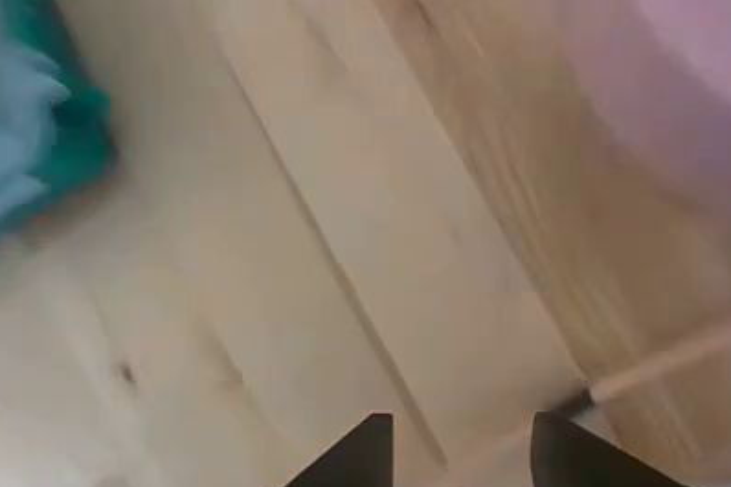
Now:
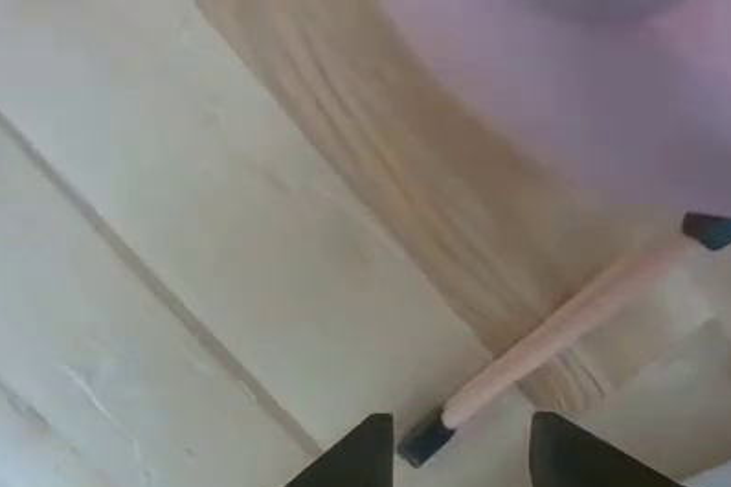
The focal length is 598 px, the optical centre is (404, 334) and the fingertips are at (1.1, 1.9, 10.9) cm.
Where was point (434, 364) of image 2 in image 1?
[533, 373]
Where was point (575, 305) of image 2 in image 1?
[668, 354]
